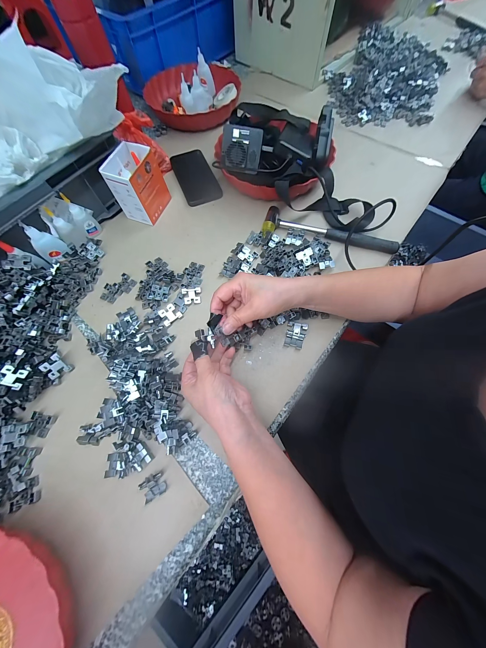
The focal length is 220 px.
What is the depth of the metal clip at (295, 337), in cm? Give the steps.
Endpoints: (298, 321), (292, 347)
Real size: about 4.2 cm
Size in the image = sqrt((298 - 292)^2 + (347 - 321)^2) = 27 px
Distance from the camera = focal length * real size / size in the image = 220 * 4.2 / 27 = 34.2 cm
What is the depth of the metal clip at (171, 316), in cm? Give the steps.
Endpoints: (163, 323), (181, 312)
Real size: about 3.5 cm
Size in the image = sqrt((181 - 163)^2 + (323 - 312)^2) = 21 px
Distance from the camera = focal length * real size / size in the image = 220 * 3.5 / 21 = 36.7 cm
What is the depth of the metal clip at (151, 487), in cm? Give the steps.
Endpoints: (139, 490), (165, 480)
Real size: about 3.6 cm
Size in the image = sqrt((165 - 139)^2 + (490 - 480)^2) = 28 px
Distance from the camera = focal length * real size / size in the image = 220 * 3.6 / 28 = 28.3 cm
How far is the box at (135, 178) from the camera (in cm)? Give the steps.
Endpoints: (116, 148), (159, 218)
Real size: about 16.3 cm
Size in the image = sqrt((159 - 116)^2 + (218 - 148)^2) = 82 px
Distance from the camera = focal length * real size / size in the image = 220 * 16.3 / 82 = 43.7 cm
